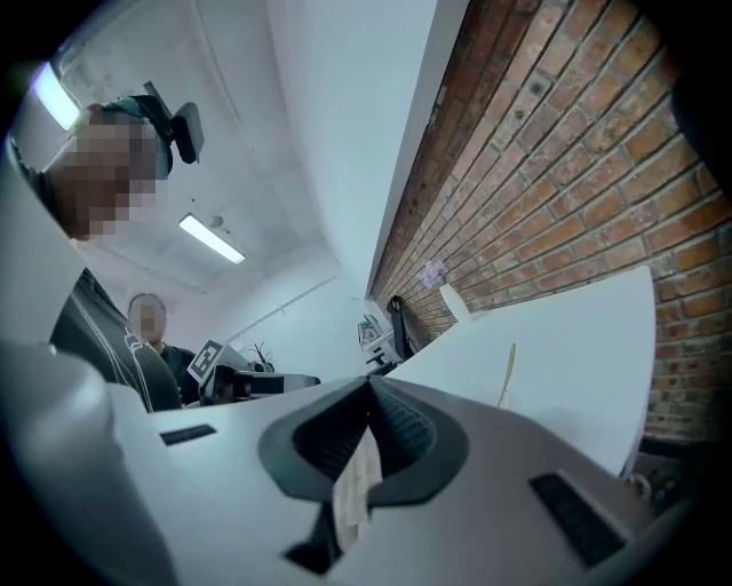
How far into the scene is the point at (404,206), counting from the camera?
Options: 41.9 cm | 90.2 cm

90.2 cm

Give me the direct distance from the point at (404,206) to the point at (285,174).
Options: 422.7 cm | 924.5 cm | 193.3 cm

193.3 cm

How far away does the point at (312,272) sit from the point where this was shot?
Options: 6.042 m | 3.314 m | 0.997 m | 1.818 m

3.314 m

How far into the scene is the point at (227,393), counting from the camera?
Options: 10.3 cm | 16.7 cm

16.7 cm

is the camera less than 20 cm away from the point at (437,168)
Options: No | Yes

No

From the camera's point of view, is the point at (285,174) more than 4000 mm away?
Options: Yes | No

No

